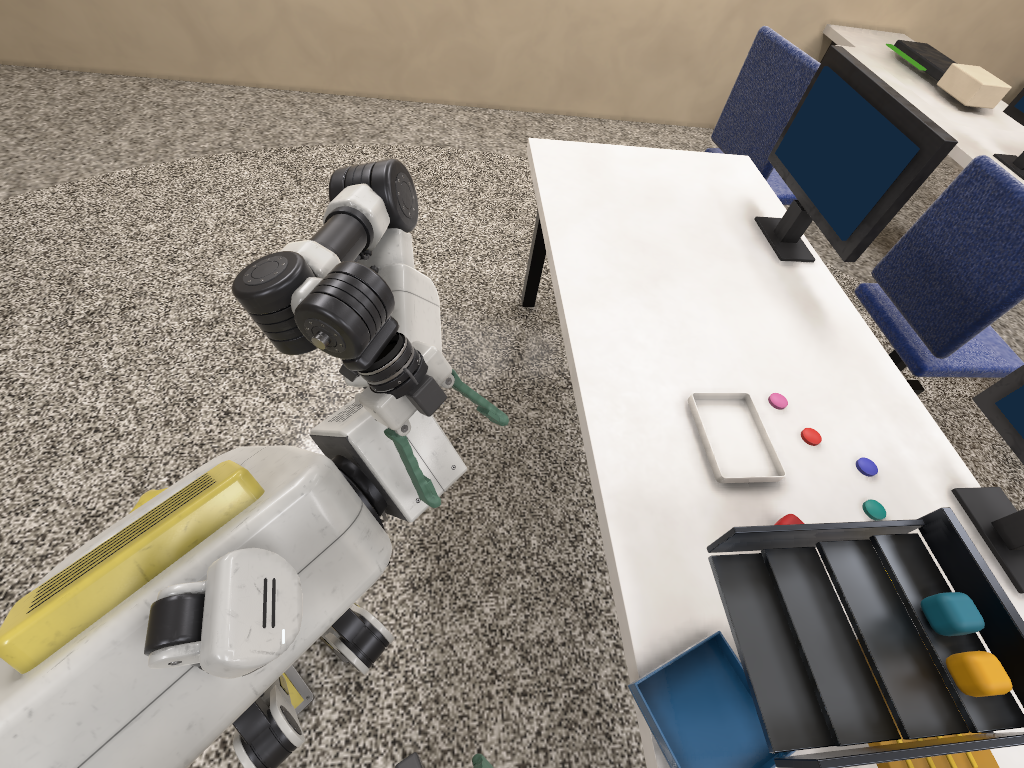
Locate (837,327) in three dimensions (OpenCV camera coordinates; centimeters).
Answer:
(92.6, -16.1, 138.3)

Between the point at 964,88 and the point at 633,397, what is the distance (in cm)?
298.7

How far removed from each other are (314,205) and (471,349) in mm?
1287

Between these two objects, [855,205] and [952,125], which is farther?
[952,125]

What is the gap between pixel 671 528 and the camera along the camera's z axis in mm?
955

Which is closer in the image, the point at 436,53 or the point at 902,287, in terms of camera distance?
the point at 902,287

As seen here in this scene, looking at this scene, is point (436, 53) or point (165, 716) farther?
point (436, 53)

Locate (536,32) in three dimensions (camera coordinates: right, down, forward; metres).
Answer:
(0.160, -2.300, 3.181)

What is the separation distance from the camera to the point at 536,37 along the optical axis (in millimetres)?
3204

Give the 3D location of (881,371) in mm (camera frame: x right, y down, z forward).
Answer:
(986, -33, 1297)

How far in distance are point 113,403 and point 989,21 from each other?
5.629m

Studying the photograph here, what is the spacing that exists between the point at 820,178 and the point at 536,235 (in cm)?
100.1

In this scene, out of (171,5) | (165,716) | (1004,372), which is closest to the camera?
(165,716)

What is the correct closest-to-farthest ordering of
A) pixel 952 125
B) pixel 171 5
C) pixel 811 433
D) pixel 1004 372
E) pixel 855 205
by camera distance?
pixel 811 433 < pixel 855 205 < pixel 1004 372 < pixel 952 125 < pixel 171 5

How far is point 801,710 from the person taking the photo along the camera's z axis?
653mm

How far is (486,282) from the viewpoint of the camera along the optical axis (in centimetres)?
242.3

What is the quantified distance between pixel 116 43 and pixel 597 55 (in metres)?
3.071

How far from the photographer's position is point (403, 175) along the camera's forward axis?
2.306 ft

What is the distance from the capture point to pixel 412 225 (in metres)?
0.727

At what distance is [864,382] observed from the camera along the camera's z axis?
1.264 m

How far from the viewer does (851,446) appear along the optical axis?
3.717ft

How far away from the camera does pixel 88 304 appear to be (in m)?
2.038

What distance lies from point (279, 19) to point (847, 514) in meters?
3.869
